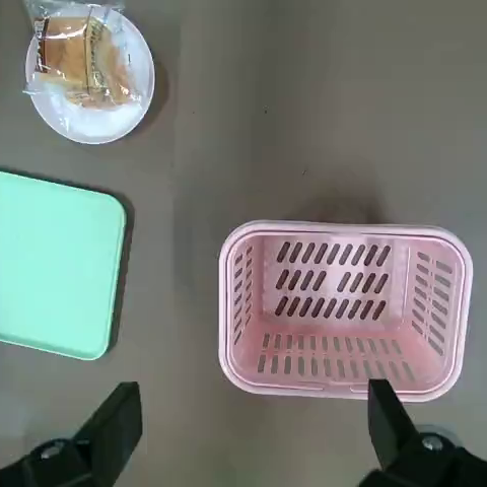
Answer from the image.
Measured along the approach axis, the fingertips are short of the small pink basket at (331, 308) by 43 centimeters.
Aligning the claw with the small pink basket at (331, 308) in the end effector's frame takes 9 centimeters to the right and 9 centimeters down.
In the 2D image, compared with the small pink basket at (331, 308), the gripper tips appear lower.
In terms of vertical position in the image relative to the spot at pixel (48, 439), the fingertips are further up.
